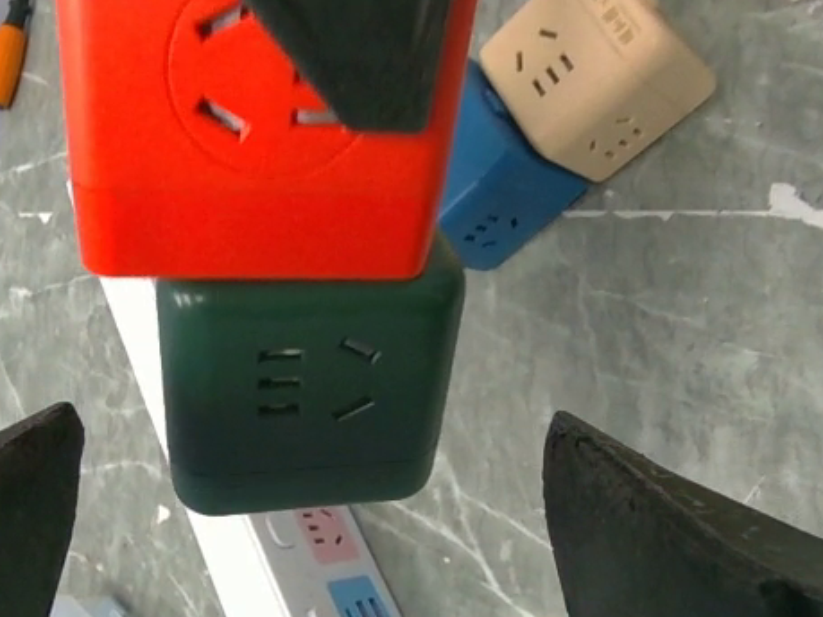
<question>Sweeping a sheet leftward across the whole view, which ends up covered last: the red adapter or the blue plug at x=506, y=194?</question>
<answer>The red adapter</answer>
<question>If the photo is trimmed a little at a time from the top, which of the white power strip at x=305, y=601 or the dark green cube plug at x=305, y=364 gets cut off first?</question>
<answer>The dark green cube plug</answer>
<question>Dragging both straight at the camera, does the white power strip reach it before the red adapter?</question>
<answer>No</answer>
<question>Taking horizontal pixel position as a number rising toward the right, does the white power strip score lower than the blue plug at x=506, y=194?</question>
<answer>Yes</answer>
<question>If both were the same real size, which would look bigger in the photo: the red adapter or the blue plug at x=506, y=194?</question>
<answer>The red adapter</answer>
